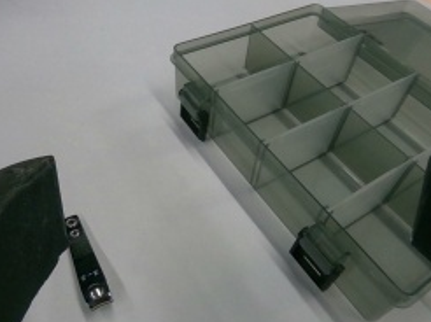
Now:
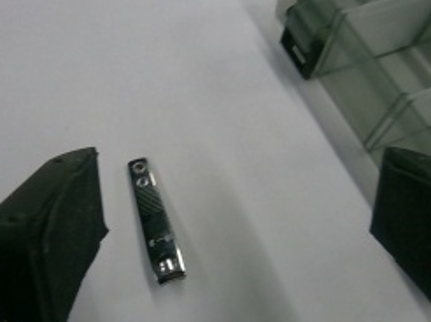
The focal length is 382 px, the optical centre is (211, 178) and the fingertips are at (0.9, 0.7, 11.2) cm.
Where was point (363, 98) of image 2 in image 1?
[242, 149]
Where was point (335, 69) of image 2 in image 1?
[224, 130]
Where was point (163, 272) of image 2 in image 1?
[93, 299]
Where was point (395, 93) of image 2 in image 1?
[256, 141]
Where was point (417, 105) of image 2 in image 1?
[272, 148]
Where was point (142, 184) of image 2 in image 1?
[75, 235]
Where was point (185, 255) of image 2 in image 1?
[111, 284]
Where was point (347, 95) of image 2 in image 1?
[234, 148]
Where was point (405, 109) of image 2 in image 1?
[265, 152]
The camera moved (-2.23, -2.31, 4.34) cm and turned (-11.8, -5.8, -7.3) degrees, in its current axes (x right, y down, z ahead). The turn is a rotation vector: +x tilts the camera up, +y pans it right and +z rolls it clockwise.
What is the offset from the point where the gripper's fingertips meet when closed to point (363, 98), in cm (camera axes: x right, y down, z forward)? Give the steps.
Match in image 1: (242, 149)
Lens distortion: small
Without the rotation = (242, 149) rotated by (11.8, 5.8, 7.3) degrees = (292, 74)
Disparity in x = 292 - 363 = -71 px
Pixels from centre = 292 - 211 = 81 px
Depth = (focal length * move right - pixels from centre * move ahead) / disparity = (382 * (-2.23) - 81 * 4.34) / (-71) = (-851.86 - 351.54) / (-71) = -1203.4 / (-71) = 16.9 cm
Right of the camera = (x - centre x) * depth / focal length = (363 - 211) * 16.9 / 382 = 6.7 cm
Down from the camera = (y - centre y) * depth / focal length = (98 - 178) * 16.9 / 382 = -3.5 cm
Offset = (right, down, depth) - fingertips = (6.7, -3.5, 16.9) - (0.9, 0.7, 11.2) = (5.8, -4.2, 5.7) cm
Is that point where the fingertips would close? no
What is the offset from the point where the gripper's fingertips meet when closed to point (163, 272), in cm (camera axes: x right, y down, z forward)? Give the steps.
Match in image 1: (93, 299)
Lens distortion: small
Without the rotation = (93, 299) rotated by (11.8, 5.8, 7.3) degrees = (129, 202)
Disparity in y = 202 - 272 = -70 px
Pixels from centre = 202 - 178 = 24 px
Depth = (focal length * move down - pixels from centre * move ahead) / disparity = (382 * (-2.31) - 24 * 4.34) / (-70) = (-882.42 - 104.16) / (-70) = -986.58 / (-70) = 14.1 cm
Right of the camera = (x - centre x) * depth / focal length = (163 - 211) * 14.1 / 382 = -1.8 cm
Down from the camera = (y - centre y) * depth / focal length = (272 - 178) * 14.1 / 382 = 3.5 cm
Offset = (right, down, depth) - fingertips = (-1.8, 3.5, 14.1) - (0.9, 0.7, 11.2) = (-2.7, 2.8, 2.9) cm
Is that point where the fingertips would close? no
